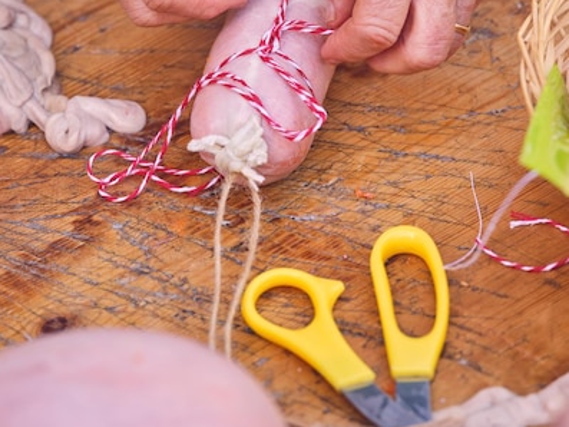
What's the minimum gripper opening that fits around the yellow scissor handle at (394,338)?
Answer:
Somewhere near 3.5 cm.
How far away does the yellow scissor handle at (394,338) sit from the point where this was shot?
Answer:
The camera is 78.9 cm from the yellow scissor handle at (394,338).
